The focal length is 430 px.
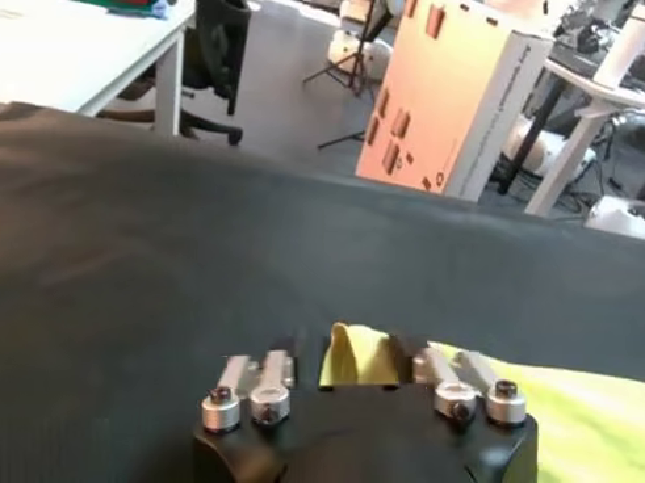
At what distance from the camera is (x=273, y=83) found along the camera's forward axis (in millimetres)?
2905

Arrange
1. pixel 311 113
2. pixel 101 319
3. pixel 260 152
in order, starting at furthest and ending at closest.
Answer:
1. pixel 311 113
2. pixel 260 152
3. pixel 101 319

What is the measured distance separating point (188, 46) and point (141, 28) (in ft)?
3.098

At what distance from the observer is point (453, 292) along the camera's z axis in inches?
11.50

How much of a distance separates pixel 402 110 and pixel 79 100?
115.0cm

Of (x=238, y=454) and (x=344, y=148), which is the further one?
(x=344, y=148)

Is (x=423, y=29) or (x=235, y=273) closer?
(x=235, y=273)

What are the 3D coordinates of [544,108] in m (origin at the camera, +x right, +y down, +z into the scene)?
(1.085, -0.650, 2.069)

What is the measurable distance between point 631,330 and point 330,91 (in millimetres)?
2992

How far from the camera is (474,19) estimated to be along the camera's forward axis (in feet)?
3.298

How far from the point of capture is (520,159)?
2.224m

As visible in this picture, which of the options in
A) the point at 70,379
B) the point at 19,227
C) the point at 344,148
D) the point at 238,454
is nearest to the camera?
the point at 238,454

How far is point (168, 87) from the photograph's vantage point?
0.858 metres

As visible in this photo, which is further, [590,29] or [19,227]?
[590,29]

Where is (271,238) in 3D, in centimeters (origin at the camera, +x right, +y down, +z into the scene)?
(-3.4, -0.2, 29.1)

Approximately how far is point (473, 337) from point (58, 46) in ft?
1.629

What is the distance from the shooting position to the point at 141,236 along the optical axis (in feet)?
0.860

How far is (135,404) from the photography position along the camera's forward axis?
0.601 ft

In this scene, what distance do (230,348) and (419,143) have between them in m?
1.149

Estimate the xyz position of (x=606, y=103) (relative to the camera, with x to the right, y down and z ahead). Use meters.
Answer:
(0.751, -0.366, 1.114)

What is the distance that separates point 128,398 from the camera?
0.185 m

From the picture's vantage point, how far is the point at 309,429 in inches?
5.81

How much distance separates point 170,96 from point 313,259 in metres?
0.724
